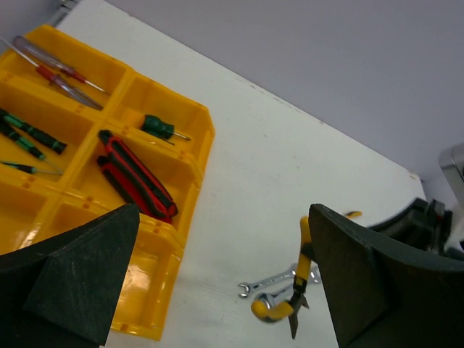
| the bright yellow plastic tray at x=42, y=206 side relative to gripper (left/right) | left |
| TCP advance needed to reach the green screwdriver at x=154, y=126 (cm) | 29.2 |
| fingertips to the bright yellow plastic tray at x=42, y=206 along approach axis (cm) | 9.7 |
| the green screwdriver at x=154, y=126 horizontal side vs hand | left |
